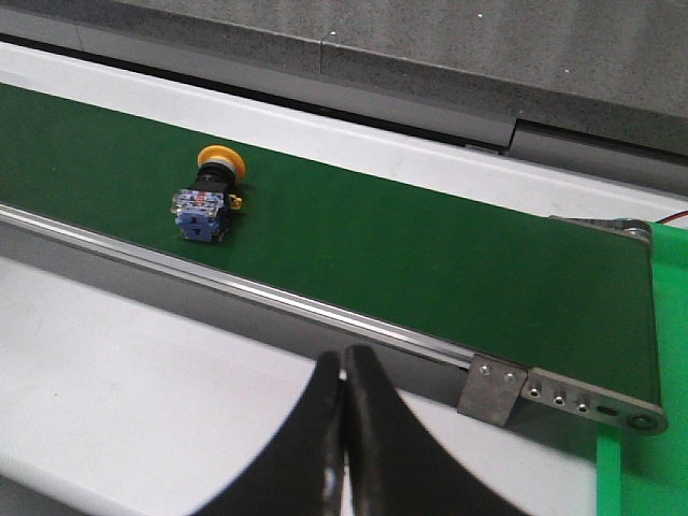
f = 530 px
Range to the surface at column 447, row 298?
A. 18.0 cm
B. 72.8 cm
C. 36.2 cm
C
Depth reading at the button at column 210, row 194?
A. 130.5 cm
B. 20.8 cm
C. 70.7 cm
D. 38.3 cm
D
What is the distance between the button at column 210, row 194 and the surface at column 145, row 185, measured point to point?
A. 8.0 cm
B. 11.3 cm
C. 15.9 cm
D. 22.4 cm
A
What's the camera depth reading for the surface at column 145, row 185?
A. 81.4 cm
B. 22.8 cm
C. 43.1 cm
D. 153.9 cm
C
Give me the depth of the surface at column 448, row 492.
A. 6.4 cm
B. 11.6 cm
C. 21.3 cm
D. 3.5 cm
A
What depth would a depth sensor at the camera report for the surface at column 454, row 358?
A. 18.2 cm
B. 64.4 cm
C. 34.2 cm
C
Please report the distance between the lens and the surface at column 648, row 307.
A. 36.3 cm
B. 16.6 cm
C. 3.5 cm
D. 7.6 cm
A
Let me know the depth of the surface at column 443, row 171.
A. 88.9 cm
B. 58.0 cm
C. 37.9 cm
B
